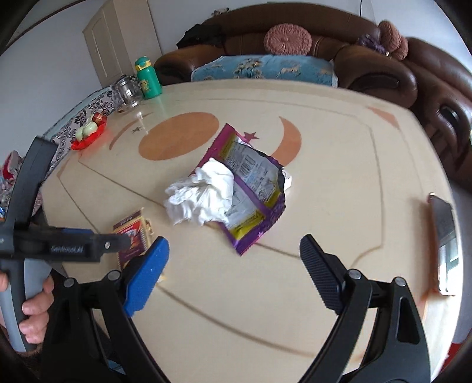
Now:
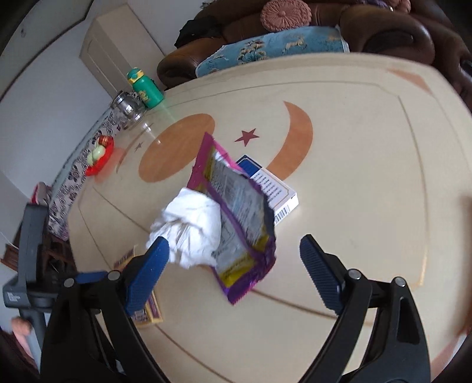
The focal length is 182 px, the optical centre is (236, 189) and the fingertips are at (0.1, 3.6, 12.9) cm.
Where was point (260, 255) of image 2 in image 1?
[269, 210]
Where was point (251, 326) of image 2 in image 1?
[256, 273]
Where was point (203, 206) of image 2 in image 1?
[224, 174]
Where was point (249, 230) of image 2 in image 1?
[262, 192]
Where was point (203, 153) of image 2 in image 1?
[223, 138]
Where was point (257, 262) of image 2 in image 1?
[266, 216]
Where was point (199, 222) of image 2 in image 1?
[218, 186]
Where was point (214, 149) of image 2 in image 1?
[234, 136]
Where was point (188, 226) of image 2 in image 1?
[209, 188]
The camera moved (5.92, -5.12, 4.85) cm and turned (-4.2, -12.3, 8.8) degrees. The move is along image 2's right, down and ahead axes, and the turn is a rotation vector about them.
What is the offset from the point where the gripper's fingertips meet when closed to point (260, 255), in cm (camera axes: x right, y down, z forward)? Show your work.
Same point in image 1: (269, 210)
Lens distortion: small
Without the rotation = (269, 210) rotated by (4.2, 12.3, -8.8) degrees = (313, 189)
Shift in y = 189 − 255 = -66 px
Pixels from centre = 189 − 189 = 0 px
Depth = (focal length × move down − pixels from centre × move ahead) ÷ shift = (182 × (-5.12) − 0 × 4.85) ÷ (-66) = (-931.84 − 0) ÷ (-66) = -931.84 ÷ (-66) = 14.1 cm
Right of the camera ≈ 2.0 cm
Down from the camera ≈ 5.4 cm
From the fingertips = (right, down, depth) − fingertips = (2.0, 5.4, 14.1) − (0.1, 3.6, 12.9) = (1.9, 1.8, 1.2) cm
Between the fingers? no
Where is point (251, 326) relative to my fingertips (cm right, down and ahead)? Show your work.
Same point in image 1: (256, 273)
Lens distortion: too large to triangulate
Depth by eye ≈ 12.6 cm
Right of the camera ≈ 1.3 cm
Down from the camera ≈ 12.0 cm
From the fingertips = (right, down, depth) − fingertips = (1.3, 12.0, 12.6) − (0.1, 3.6, 12.9) = (1.2, 8.4, -0.3) cm
Between the fingers? no
